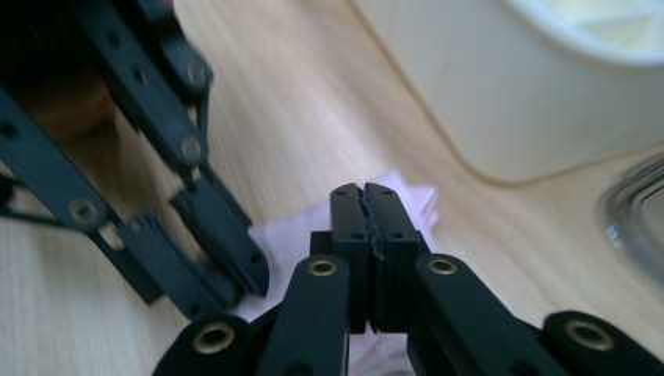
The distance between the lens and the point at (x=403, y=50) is 19.7 centimetres.
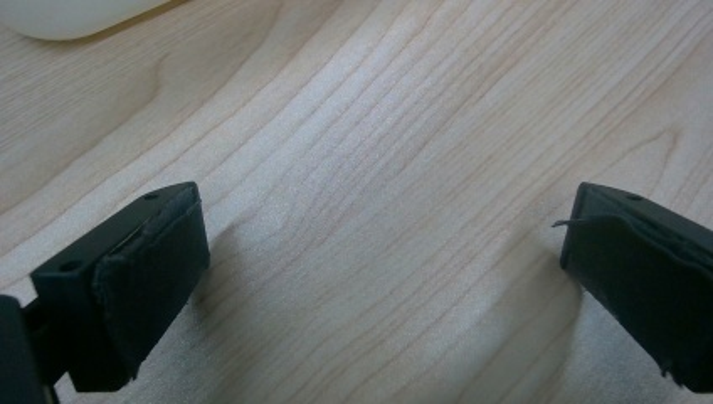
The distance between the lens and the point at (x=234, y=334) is 8.9 centimetres.
